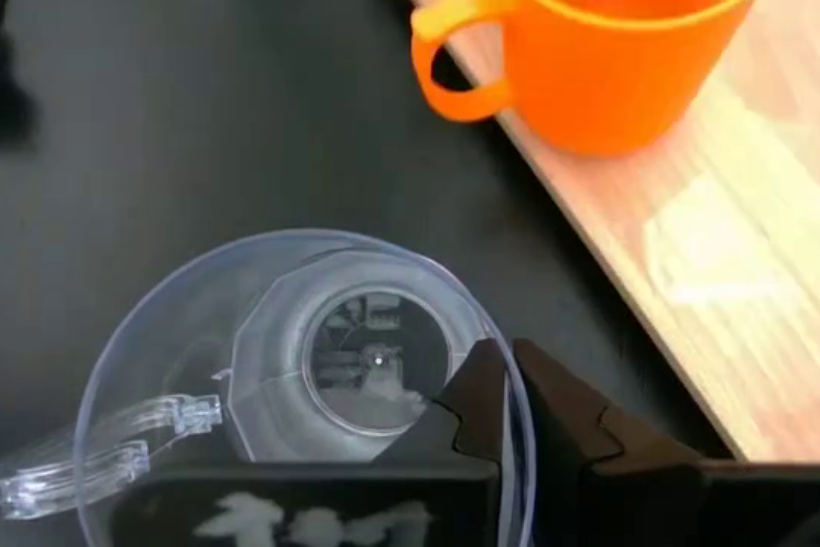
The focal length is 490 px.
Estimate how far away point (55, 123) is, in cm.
32.2
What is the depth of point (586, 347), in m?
0.241
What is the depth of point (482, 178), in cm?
27.3
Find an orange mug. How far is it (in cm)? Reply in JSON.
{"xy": [606, 69], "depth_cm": 15.5}
